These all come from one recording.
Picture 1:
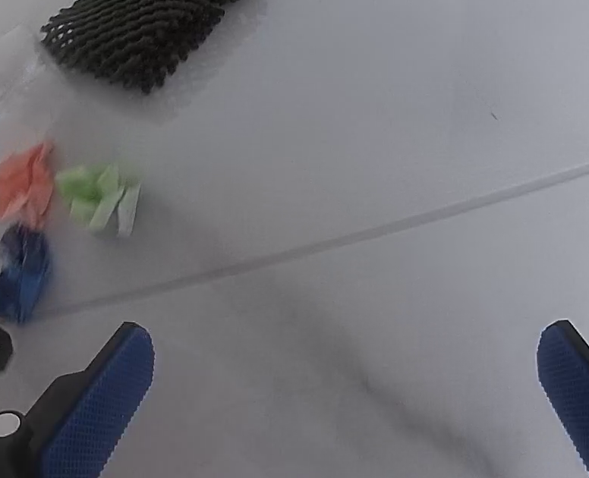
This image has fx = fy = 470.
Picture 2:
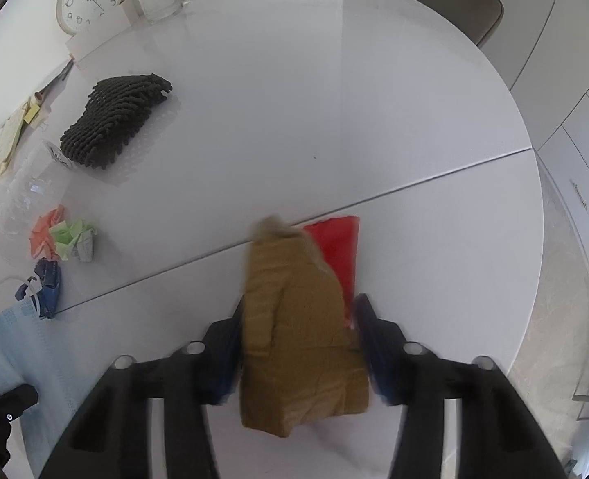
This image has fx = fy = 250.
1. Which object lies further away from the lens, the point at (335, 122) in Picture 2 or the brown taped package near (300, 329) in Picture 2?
The point at (335, 122) in Picture 2
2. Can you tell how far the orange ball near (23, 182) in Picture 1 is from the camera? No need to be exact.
231 mm
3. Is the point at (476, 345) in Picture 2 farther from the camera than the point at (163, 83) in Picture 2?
No
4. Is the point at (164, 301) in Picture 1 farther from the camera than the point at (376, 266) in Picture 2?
Yes
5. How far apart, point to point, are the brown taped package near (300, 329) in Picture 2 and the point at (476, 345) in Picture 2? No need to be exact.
116 mm
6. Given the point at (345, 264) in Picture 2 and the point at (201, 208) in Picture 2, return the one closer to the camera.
The point at (345, 264) in Picture 2
